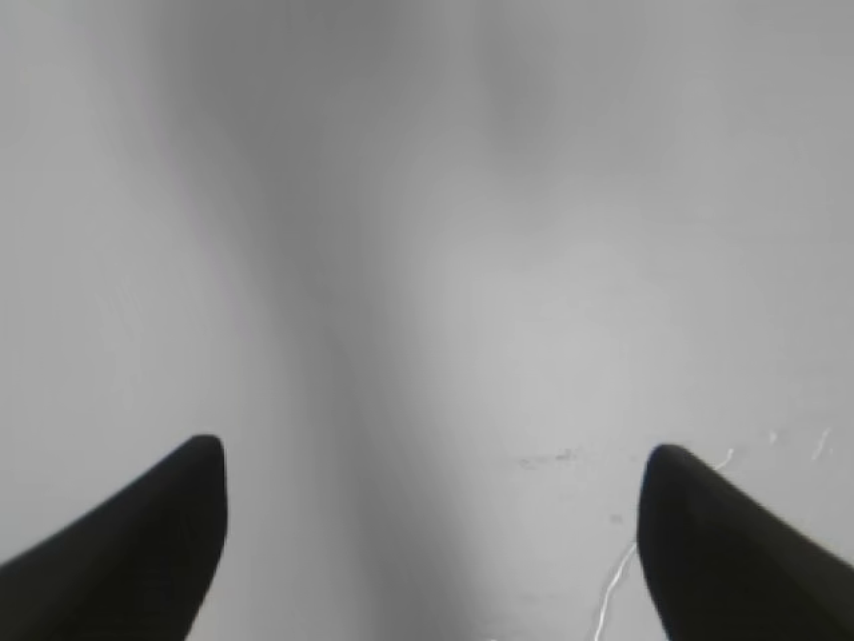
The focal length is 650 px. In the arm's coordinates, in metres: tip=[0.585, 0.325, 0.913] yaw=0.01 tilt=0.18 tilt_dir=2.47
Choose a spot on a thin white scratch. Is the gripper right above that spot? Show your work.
Thin white scratch: pixel (617, 581)
Spot straight below the gripper: (480, 305)
Gap right in the image ≈ 0.055 m
Gap up in the image ≈ -0.109 m
Image right, in the arm's axes = (cos(yaw), sin(yaw)) = (cos(0.01), sin(0.01)) = (1.000, 0.010)
Image up, in the arm's axes = (-sin(yaw), cos(yaw)) = (-0.010, 1.000)
Move = gap right * image right + gap up * image up = 0.055 * (1.000, 0.010) + (-0.109) * (-0.010, 1.000) = (0.056, -0.108) m
New position = tip + move = (0.585, 0.325) + (0.056, -0.108) = (0.641, 0.217) m
Length of the move = sqrt(0.056^2 + (-0.108)^2) = 0.122 m
Lined up (within 0.02 m)? 0.122 >= 0.02, so no
